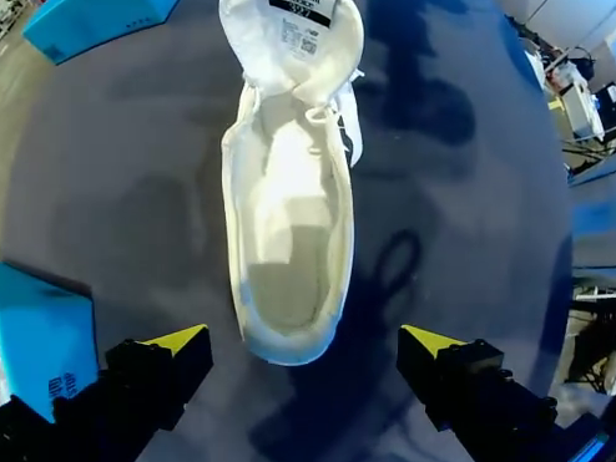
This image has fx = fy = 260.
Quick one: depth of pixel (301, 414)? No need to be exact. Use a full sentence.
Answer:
The distance from the camera to pixel (301, 414) comes out to 217mm.
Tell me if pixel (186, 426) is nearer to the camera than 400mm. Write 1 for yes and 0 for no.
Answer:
1
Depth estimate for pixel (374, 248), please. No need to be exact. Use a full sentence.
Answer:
The estimated depth of pixel (374, 248) from the camera is 237mm.
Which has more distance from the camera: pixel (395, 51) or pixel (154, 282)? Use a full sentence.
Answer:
Of the pair pixel (154, 282) and pixel (395, 51), the one farther out is pixel (395, 51).
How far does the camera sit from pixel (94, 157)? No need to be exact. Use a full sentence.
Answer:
The camera sees pixel (94, 157) at a depth of 241mm.
